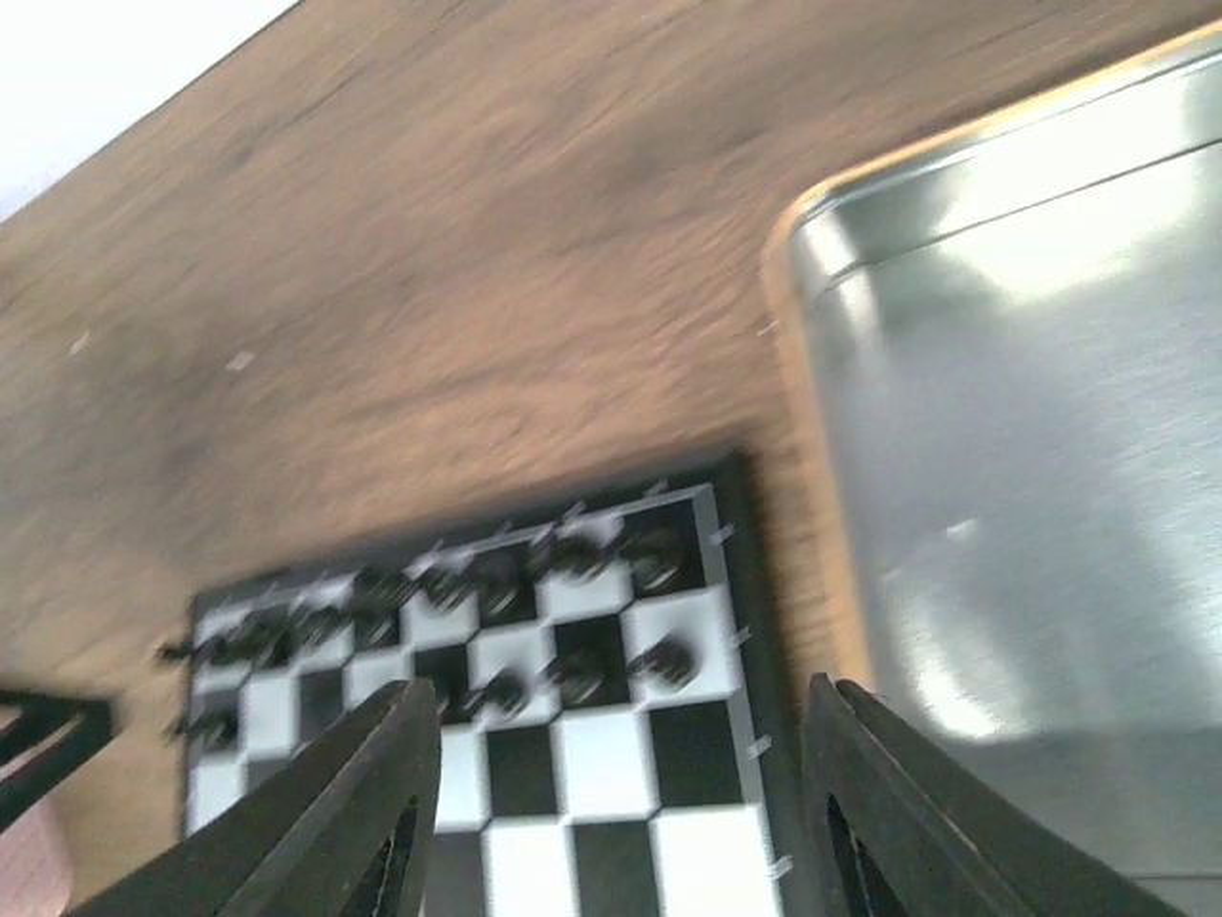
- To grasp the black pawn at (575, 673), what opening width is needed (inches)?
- 0.6 inches.
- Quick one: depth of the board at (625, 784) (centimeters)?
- 23.1 centimeters.
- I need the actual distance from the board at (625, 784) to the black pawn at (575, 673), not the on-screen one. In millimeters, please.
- 37 millimeters.
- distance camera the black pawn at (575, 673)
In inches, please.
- 9.6 inches.
